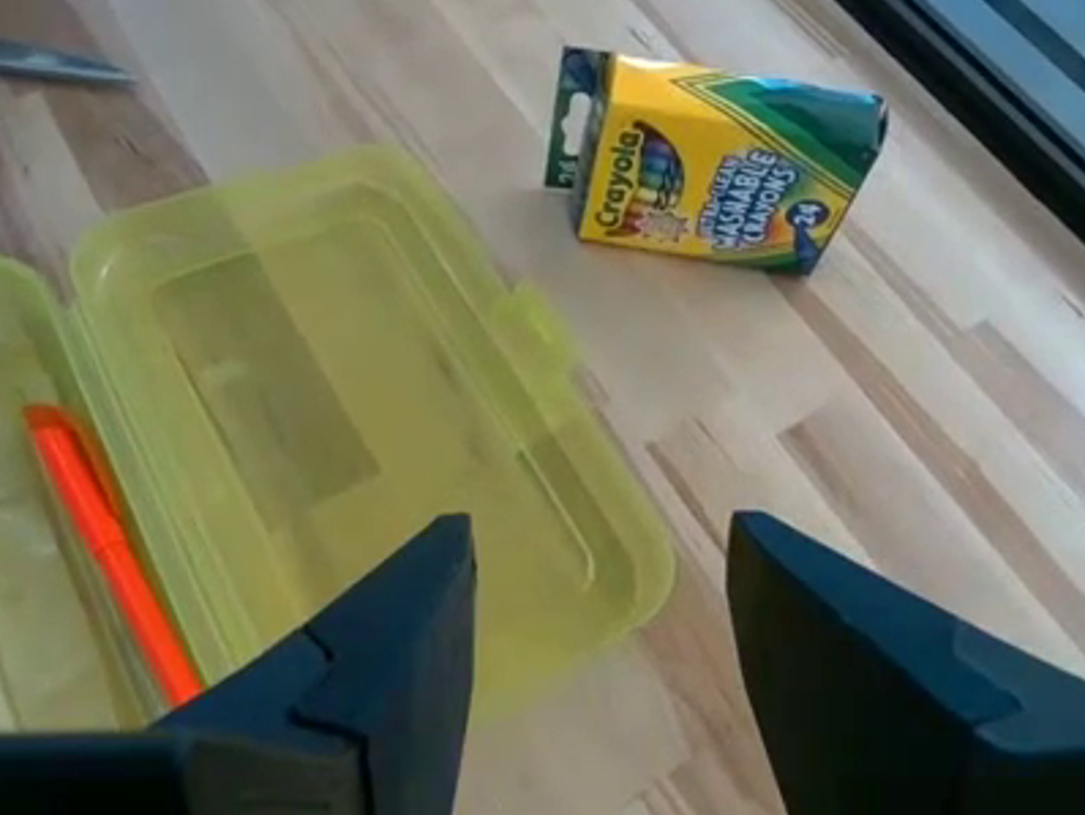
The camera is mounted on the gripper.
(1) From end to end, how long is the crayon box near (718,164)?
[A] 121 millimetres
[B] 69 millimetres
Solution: A
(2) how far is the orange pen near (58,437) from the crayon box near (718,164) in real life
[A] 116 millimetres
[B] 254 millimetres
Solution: B
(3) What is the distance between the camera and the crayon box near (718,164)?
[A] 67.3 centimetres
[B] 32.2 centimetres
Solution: B
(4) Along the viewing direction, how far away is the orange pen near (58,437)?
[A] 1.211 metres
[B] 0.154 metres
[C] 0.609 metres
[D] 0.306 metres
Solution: D
